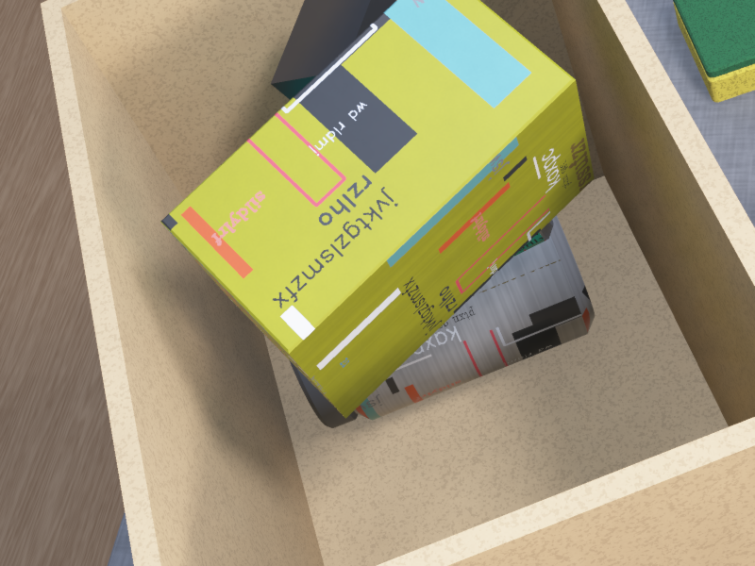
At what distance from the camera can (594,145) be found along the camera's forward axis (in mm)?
735

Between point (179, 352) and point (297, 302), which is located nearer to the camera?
point (297, 302)

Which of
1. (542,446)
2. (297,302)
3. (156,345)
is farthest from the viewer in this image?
(542,446)

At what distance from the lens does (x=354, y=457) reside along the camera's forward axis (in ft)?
2.299

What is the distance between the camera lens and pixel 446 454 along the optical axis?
0.687 meters

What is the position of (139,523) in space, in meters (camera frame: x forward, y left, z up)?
(0.446, 0.069, -0.070)

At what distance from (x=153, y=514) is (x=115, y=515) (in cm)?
111.1

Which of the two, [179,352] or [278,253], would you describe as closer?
[278,253]

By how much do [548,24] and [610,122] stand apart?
0.067 m

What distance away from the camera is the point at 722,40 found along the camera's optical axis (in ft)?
2.465

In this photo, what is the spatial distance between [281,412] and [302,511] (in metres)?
0.063

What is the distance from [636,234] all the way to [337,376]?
244 mm

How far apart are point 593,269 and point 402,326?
0.220m

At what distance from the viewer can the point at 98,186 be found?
0.545m

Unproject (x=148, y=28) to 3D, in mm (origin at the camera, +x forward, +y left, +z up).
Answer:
(620, 92, 103)

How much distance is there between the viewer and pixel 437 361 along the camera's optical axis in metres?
0.659

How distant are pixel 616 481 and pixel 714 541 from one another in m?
0.047

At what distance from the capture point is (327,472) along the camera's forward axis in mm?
701

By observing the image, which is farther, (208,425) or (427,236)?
(208,425)

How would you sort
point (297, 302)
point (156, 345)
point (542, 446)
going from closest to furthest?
point (297, 302), point (156, 345), point (542, 446)

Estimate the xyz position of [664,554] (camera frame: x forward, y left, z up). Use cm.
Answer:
(43.3, -8.1, -7.6)

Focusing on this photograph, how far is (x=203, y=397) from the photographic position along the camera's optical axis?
0.573m

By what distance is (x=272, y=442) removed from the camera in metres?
0.669
